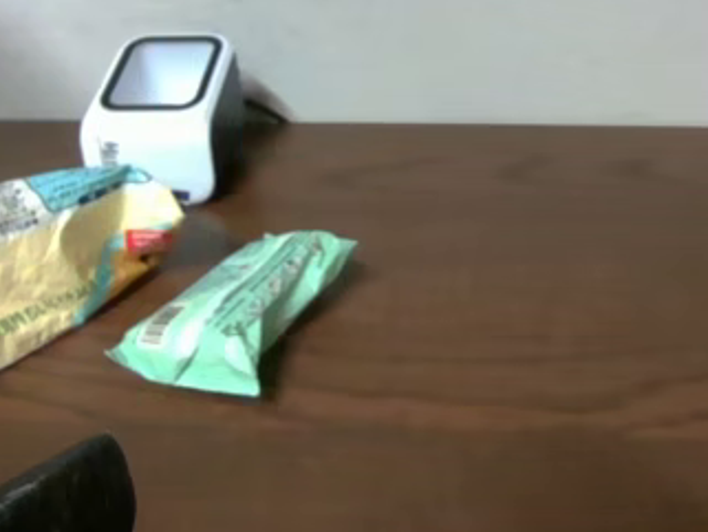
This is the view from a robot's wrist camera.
(1) So which is further, the surface at 601,345 or the surface at 603,226?
Solution: surface at 603,226
(2) The surface at 12,312: more than 600 millimetres from the lens or not? Write 1 for yes and 0 for no.
Solution: 0
(3) For this photo, is the surface at 367,281 or the surface at 245,111 closer to the camera?
Solution: surface at 367,281
(4) Give the depth of the surface at 519,137 relative to the camera. [millimeters] Number only.
Solution: 563
(5) Looking at this photo, what's the depth of the surface at 307,56? [millimeters] Number only.
Solution: 595
(6) Based on this photo, what's the distance between the surface at 245,111 and the surface at 367,281? [millimeters] Number only.
Solution: 272
